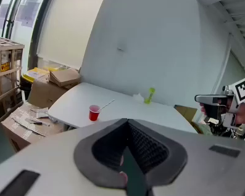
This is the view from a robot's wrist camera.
Input: What's the additional depth of the thin straw located at [108, 103] compared with the cup located at [93, 113]?
(A) 17.6 inches
(B) 4.8 inches
(C) 9.2 inches
(D) 33.7 inches
Output: (C) 9.2 inches
Input: Distance of the spot at [60, 55] from camera < 28 inches?
(A) Yes
(B) No
Output: (B) No
Input: please estimate depth for the spot at [99, 26]
(A) 17.5 inches
(B) 30.1 inches
Output: (B) 30.1 inches
